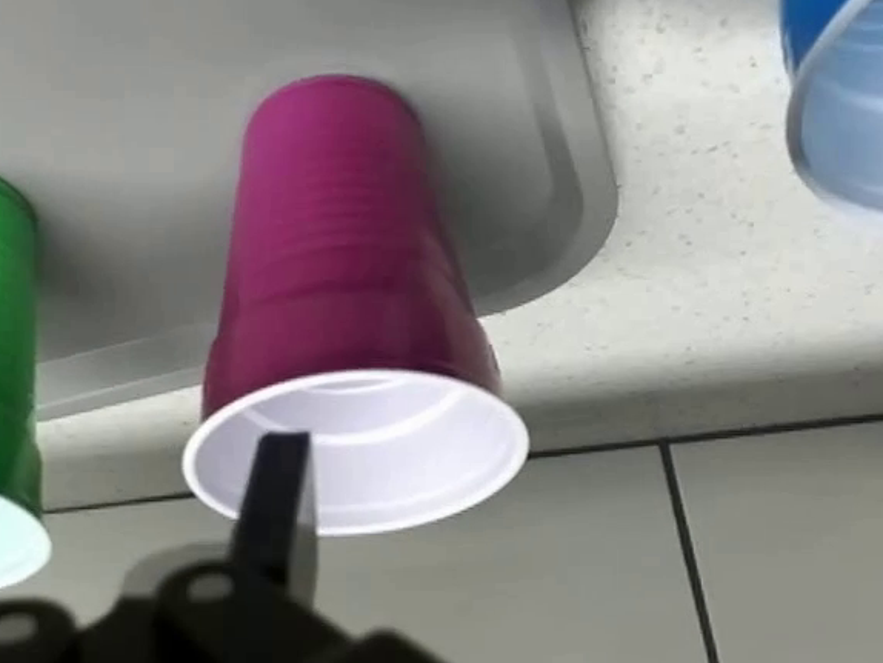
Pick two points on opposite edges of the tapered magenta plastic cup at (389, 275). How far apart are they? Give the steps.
Real size: about 13.0 cm
Opposite edges: (340, 534), (419, 120)
Size in pixels = sqrt((419 - 340)^2 + (534 - 120)^2) = 421 px
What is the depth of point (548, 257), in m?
0.412
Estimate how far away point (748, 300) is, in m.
0.470
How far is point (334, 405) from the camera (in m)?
0.350
